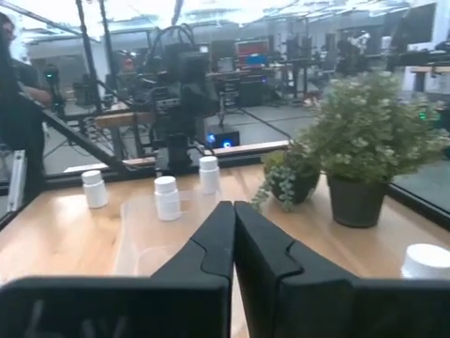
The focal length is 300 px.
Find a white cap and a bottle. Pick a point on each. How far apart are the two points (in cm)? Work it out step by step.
White cap: at (430, 262), depth ≈ 25.7 cm
Bottle: at (95, 191), depth ≈ 60.1 cm
Difference in the image plane ≈ 41.4 cm
Depth difference = 60.1 - 25.7 = 34.4 cm
Straight-line distance = sqrt(difference in the image plane^2 + depth difference^2) = sqrt(41.4^2 + 34.4^2) = 53.8 cm
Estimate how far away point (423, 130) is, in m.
0.359
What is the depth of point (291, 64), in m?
4.296
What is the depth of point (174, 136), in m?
0.735
